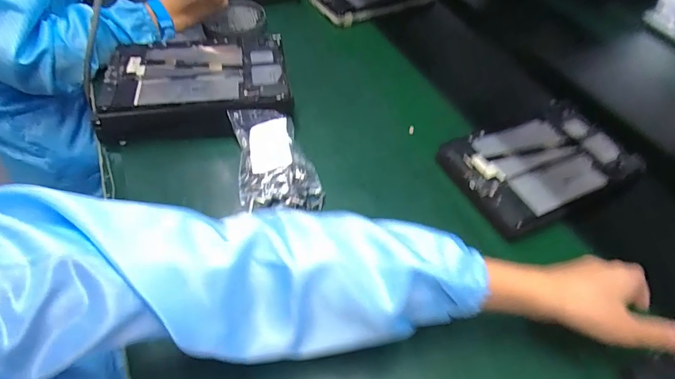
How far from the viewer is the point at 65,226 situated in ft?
0.749

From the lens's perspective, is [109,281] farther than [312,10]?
No

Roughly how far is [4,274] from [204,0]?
0.567 m

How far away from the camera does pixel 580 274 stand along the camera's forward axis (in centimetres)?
34.5

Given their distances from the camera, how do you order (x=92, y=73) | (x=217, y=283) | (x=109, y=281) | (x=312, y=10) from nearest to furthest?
(x=109, y=281), (x=217, y=283), (x=92, y=73), (x=312, y=10)

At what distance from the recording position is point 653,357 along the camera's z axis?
36.2cm

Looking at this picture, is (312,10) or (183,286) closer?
(183,286)

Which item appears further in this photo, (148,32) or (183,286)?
(148,32)

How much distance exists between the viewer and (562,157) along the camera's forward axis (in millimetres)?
529

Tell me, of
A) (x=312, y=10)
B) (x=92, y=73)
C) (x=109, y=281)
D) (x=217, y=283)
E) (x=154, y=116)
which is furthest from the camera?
(x=312, y=10)

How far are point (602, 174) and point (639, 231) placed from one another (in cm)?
9.5

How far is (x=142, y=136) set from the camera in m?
0.524

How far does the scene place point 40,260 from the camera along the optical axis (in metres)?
0.207

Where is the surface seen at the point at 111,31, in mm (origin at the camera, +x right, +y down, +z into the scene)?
(-351, -245, 610)

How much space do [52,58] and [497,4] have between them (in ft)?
2.949

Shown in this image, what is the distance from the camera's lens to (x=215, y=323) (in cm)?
25.7

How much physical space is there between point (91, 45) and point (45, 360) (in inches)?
20.69

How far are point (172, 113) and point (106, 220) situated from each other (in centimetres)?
30.4

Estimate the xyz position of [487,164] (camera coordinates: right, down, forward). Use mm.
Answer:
(194, -32, 508)

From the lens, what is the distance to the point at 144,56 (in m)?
0.569

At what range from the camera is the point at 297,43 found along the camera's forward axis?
79.4 centimetres

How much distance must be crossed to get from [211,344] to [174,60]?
444 mm

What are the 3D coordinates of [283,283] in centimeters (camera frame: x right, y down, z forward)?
(-3.6, 6.3, 26.4)
